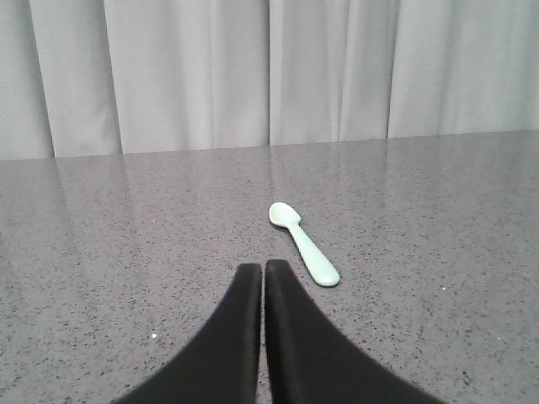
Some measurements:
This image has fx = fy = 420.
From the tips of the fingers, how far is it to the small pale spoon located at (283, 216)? 0.342 metres away.
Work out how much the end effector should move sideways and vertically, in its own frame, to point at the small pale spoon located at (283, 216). Go 0.031 metres to the right and 0.131 metres down.
